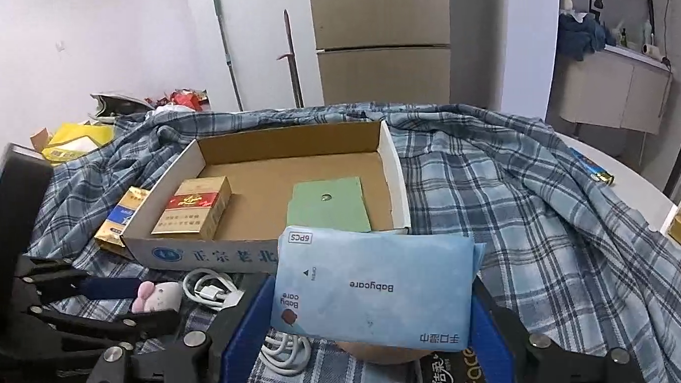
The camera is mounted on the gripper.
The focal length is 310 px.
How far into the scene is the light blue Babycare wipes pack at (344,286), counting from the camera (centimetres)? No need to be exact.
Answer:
11 cm.
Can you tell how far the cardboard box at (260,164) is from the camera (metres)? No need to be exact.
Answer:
0.36 m.
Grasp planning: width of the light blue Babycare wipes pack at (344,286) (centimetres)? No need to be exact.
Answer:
4 cm.
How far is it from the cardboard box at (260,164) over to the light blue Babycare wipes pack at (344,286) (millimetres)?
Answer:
286 mm.
